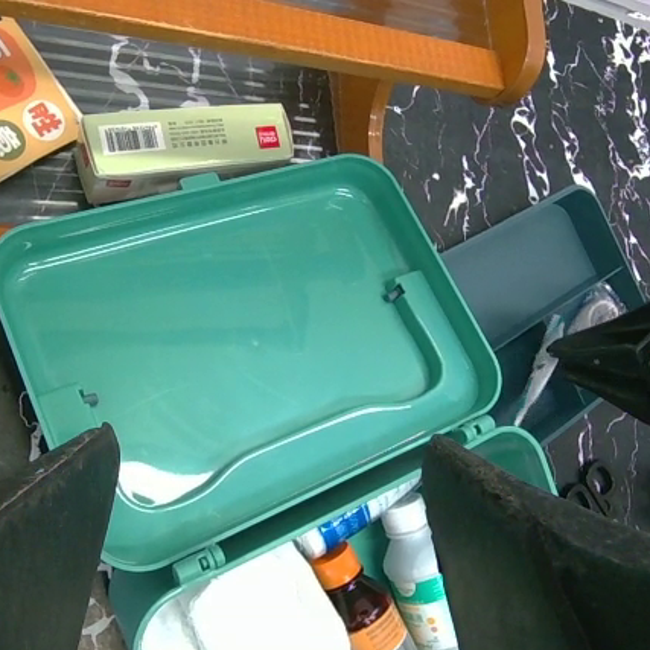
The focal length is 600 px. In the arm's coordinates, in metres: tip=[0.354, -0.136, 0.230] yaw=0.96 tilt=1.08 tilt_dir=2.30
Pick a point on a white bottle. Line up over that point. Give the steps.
White bottle: at (411, 570)
Where the gripper would land: (160, 454)
Gap right in the image ≈ 0.164 m
Gap up in the image ≈ -0.066 m
Image right, in the arm's axes = (cos(yaw), sin(yaw)) = (cos(0.96), sin(0.96)) = (0.574, 0.819)
Image up, in the arm's axes = (-sin(yaw), cos(yaw)) = (-0.819, 0.574)
Move = gap right × image right + gap up × image up = 0.164 × (0.574, 0.819) + (-0.066) × (-0.819, 0.574) = (0.148, 0.096) m
Target = tip + move = (0.354, -0.136) + (0.148, 0.096) = (0.502, -0.040) m
Length of the move = √(0.148² + 0.096²) = 0.176 m
Already lined up (within 0.02 m)? 0.176 ≥ 0.02, so no
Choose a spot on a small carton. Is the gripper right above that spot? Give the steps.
Small carton: at (130, 152)
Where the gripper would land: (160, 454)
Gap right in the image ≈ -0.016 m
Gap up in the image ≈ 0.154 m
Image right, in the arm's axes = (cos(yaw), sin(yaw)) = (cos(0.96), sin(0.96)) = (0.574, 0.819)
Image up, in the arm's axes = (-sin(yaw), cos(yaw)) = (-0.819, 0.574)
Move = gap right × image right + gap up × image up = -0.016 × (0.574, 0.819) + 0.154 × (-0.819, 0.574) = (-0.135, 0.075) m
Target = tip + move = (0.354, -0.136) + (-0.135, 0.075) = (0.219, -0.061) m
Length of the move = √((-0.135)² + 0.075²) = 0.154 m
Lined up (within 0.02 m)? 0.154 ≥ 0.02, so no
